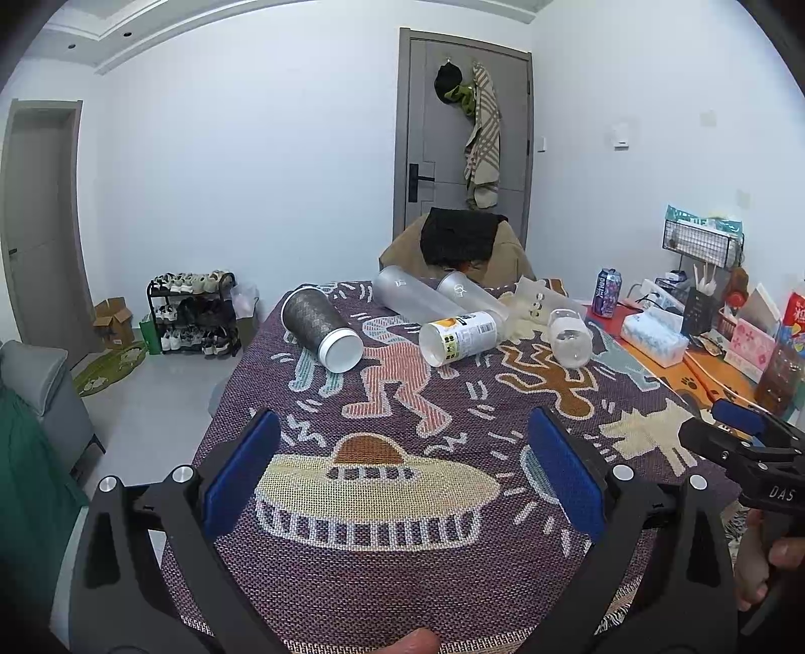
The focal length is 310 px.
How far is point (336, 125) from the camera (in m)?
1.509
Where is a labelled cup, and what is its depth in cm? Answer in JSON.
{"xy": [461, 336], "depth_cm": 42.1}
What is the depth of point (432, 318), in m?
0.528
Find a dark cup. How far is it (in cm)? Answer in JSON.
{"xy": [321, 326], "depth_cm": 40.8}
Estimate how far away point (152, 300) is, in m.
1.590
